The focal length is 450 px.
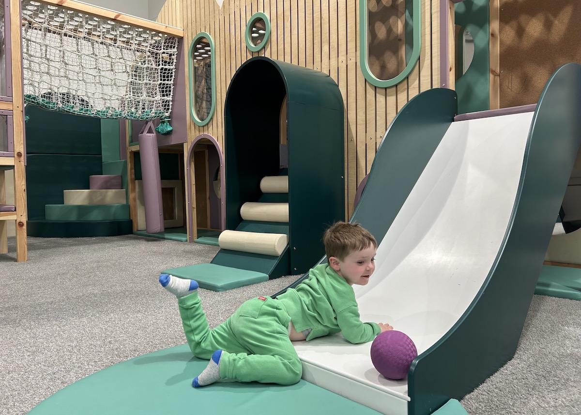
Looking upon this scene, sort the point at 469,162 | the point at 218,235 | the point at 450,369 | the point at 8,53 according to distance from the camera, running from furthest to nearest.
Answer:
the point at 218,235 > the point at 8,53 > the point at 469,162 > the point at 450,369

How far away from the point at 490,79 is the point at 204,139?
3419 mm

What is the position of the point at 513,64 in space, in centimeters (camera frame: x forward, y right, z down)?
(423, 211, -135)

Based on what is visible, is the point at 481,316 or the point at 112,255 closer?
the point at 481,316

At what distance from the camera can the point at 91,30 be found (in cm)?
534

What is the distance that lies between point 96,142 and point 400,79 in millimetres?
5978

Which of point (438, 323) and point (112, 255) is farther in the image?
point (112, 255)

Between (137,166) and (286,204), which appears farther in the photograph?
(137,166)

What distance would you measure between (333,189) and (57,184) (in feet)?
18.9

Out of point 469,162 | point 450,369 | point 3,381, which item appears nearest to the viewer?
point 450,369

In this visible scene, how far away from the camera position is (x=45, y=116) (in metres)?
7.32

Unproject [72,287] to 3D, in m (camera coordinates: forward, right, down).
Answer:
(3.17, -1.54, 0.56)

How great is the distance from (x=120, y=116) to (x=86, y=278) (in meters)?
2.72

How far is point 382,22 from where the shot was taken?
387cm

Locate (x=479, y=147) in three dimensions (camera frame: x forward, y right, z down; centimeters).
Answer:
(268, 113, -36)

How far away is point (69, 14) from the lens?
5.11 meters

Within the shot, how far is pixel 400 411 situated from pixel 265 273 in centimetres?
211

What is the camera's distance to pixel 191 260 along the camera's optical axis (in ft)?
13.7

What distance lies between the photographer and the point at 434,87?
3426 millimetres

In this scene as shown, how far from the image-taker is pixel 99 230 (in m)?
6.59

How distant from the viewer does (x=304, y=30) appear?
14.3 ft

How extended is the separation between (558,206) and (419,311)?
812 mm

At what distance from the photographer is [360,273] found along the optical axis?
5.13 ft
